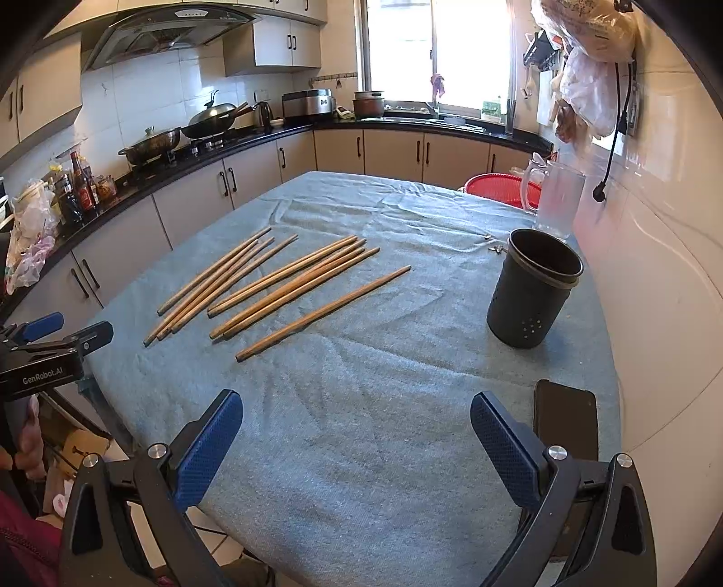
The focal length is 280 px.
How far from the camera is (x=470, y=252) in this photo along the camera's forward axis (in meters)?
0.381

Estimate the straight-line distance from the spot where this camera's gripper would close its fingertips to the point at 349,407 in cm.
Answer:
9.5

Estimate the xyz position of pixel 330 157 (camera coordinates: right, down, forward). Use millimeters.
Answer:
(-164, -1011, 1599)

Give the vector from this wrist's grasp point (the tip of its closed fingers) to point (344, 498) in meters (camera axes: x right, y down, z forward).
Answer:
(-0.009, 0.092, 0.031)

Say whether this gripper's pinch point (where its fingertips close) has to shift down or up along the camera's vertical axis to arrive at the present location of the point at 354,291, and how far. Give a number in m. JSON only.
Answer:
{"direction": "up", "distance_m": 0.060}

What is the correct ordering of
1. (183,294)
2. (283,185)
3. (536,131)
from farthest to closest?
(536,131), (283,185), (183,294)

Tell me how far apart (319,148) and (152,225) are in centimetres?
118.6

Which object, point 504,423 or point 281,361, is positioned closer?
point 504,423

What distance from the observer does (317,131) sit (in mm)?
1496

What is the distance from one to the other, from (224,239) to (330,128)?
1455mm

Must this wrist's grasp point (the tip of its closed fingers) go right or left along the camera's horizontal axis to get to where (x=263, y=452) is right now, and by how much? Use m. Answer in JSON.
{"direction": "left", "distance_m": 0.072}

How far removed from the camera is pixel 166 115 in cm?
99.6

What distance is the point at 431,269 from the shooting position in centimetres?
35.1

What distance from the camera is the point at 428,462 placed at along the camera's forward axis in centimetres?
17.8

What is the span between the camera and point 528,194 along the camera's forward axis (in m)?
0.793

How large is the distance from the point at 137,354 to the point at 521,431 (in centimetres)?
36.1

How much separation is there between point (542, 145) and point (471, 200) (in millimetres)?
1231

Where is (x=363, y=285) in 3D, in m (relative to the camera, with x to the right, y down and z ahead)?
(0.009, -0.032, 0.328)

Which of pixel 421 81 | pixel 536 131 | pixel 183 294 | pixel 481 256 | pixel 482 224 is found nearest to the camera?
pixel 183 294

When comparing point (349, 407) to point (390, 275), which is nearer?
point (349, 407)

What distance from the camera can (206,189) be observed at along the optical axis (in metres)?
1.015

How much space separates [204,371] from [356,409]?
0.152 meters

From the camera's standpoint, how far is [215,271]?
1.209 ft

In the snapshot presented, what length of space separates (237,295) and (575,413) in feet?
1.276

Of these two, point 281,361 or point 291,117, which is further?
point 291,117

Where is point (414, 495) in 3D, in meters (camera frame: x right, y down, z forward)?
(0.041, 0.127, 0.160)

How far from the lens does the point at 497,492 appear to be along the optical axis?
15.2 cm
